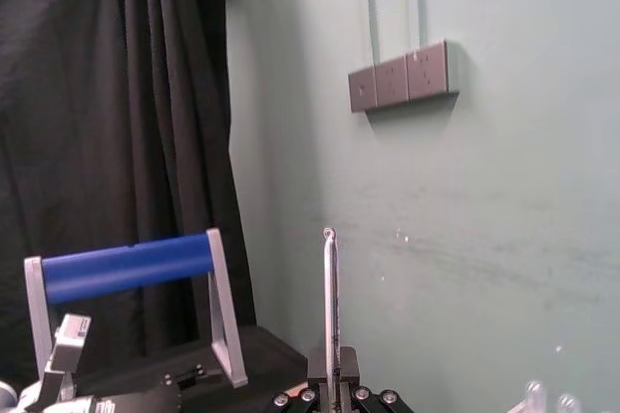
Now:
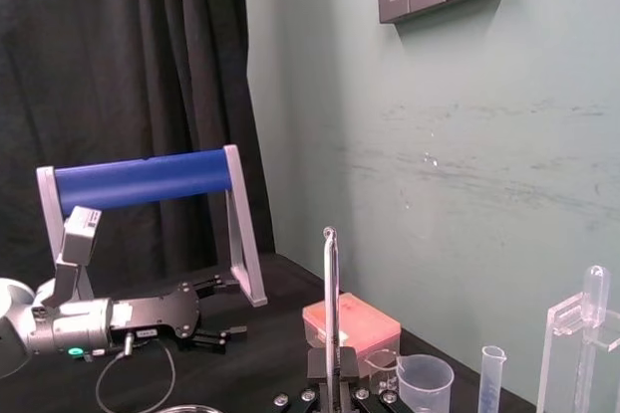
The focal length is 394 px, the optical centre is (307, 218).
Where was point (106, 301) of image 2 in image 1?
[89, 399]
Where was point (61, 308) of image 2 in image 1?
[44, 411]
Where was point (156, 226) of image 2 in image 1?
[137, 295]
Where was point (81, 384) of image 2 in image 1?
out of view
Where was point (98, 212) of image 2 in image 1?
[87, 319]
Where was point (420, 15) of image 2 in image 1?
[387, 107]
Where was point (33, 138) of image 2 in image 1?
[16, 210]
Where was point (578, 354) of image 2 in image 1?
out of view
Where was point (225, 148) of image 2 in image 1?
[208, 233]
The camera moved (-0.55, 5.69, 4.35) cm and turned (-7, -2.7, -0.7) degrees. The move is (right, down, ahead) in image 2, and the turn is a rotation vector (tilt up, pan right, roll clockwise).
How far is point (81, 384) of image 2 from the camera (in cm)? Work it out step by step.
Same point in image 1: out of view, so can't triangulate
Estimated depth ≈ 52.8 cm
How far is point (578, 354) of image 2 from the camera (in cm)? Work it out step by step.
Same point in image 1: out of view, so can't triangulate
Estimated depth ≈ 27.3 cm
